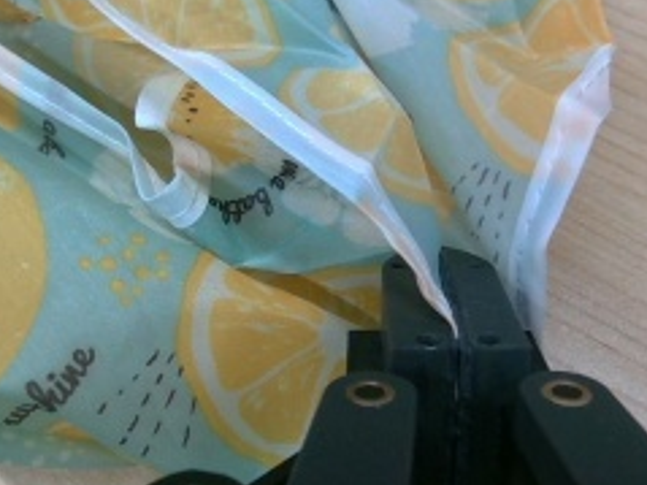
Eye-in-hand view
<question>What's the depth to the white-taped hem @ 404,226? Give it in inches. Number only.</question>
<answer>4</answer>
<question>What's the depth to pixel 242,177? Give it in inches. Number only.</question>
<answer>4</answer>
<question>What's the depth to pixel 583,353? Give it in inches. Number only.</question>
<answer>4</answer>
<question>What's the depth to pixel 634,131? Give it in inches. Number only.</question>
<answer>5</answer>
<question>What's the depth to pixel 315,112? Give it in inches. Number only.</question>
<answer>4</answer>
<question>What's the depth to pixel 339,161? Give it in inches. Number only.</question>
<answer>4</answer>
